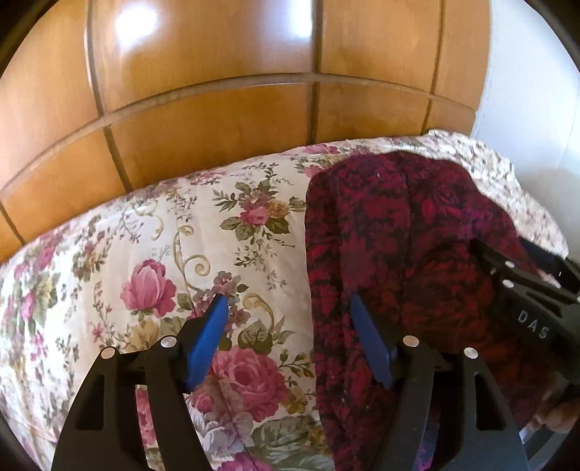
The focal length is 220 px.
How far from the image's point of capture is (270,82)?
0.324 meters

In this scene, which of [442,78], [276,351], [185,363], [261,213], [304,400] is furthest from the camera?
[442,78]

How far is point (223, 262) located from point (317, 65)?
1.262 ft

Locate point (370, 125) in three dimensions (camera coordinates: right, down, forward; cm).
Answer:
(19.2, -28.3, 46.6)

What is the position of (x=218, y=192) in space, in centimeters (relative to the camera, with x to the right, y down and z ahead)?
(-9.6, -6.6, 28.1)

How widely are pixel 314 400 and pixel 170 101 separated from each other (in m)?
0.431

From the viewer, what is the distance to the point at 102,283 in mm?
181

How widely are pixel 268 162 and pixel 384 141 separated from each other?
28.2 centimetres

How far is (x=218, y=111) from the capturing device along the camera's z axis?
327mm

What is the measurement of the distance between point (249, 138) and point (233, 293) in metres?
0.314

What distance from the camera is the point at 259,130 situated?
0.384 m

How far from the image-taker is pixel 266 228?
24.2cm

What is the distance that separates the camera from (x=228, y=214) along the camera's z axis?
0.833ft

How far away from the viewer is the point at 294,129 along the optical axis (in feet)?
1.345

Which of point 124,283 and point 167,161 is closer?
point 124,283

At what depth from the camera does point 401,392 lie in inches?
1.99

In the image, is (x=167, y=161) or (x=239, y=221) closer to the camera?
(x=239, y=221)

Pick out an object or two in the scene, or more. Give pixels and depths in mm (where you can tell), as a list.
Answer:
- bedspread (109, 261): 200 mm
- garment (399, 246)
